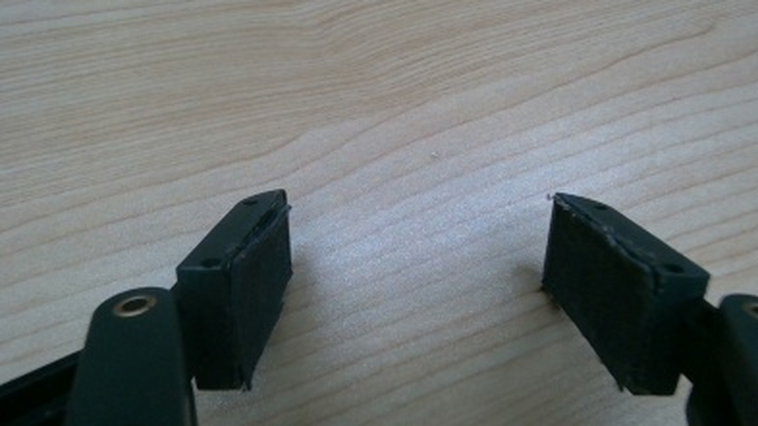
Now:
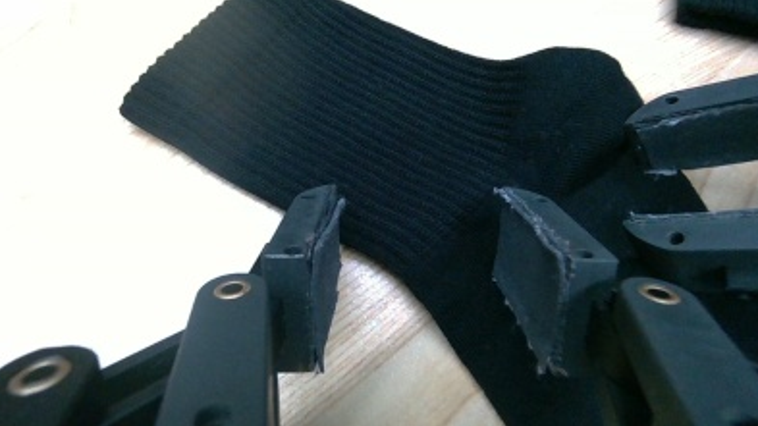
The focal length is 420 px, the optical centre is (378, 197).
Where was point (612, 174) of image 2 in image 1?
out of view
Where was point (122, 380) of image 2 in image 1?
on the gripper
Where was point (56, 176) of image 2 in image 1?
out of view
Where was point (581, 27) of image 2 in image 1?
out of view
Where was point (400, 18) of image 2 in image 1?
out of view
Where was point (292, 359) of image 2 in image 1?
on the gripper
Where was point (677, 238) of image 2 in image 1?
out of view
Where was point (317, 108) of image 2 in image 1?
out of view
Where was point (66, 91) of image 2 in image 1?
out of view
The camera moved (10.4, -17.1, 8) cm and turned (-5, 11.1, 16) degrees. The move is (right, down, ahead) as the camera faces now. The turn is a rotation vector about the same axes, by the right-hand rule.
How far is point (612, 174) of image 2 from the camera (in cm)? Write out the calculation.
Match in image 1: out of view, so can't triangulate
Depth by eye ≈ 10.7 cm
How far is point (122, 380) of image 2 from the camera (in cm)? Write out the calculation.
Match in image 1: it moves with the camera, so can't triangulate
Depth by eye ≈ 5.9 cm
